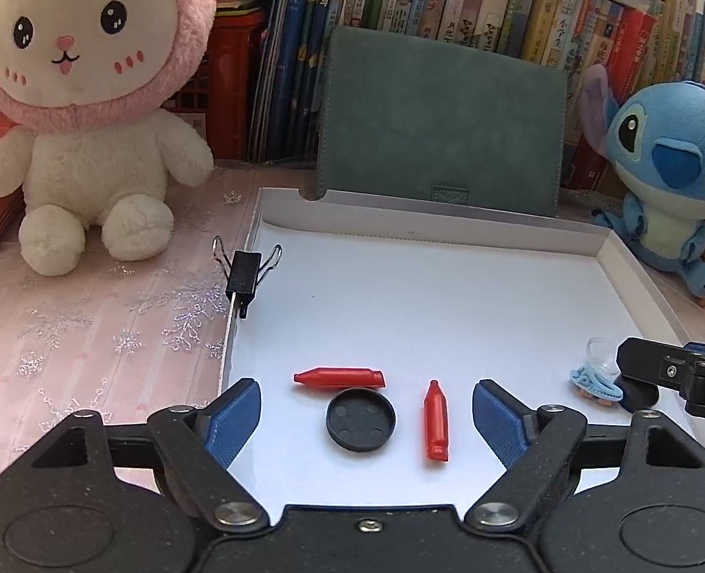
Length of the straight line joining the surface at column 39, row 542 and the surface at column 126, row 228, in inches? 9.2 in
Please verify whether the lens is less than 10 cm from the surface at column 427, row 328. no
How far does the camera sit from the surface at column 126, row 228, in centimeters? 24.7 cm
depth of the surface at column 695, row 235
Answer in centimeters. 32.6 cm
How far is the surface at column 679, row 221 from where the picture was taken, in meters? 0.324 m
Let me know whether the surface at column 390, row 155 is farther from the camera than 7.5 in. yes
